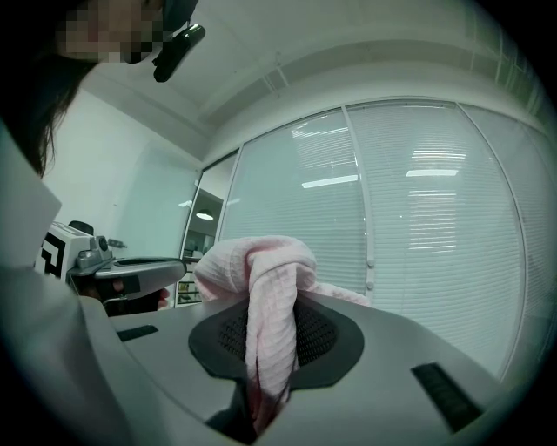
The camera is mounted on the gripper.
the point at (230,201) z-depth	115 centimeters
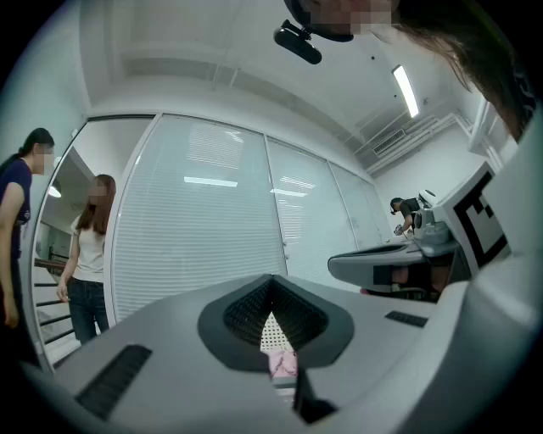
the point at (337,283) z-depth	105 centimeters
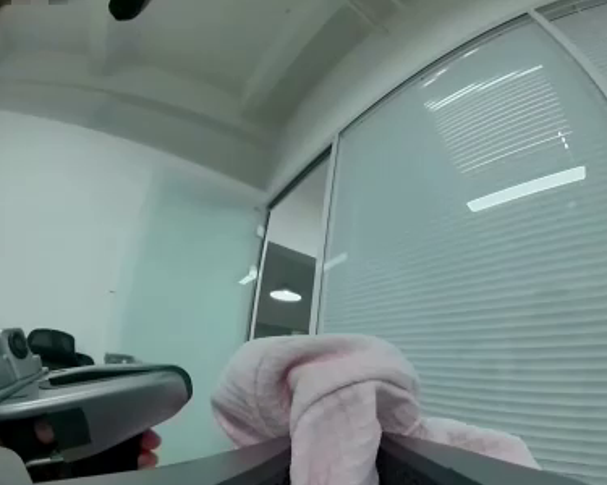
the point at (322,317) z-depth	95 centimeters
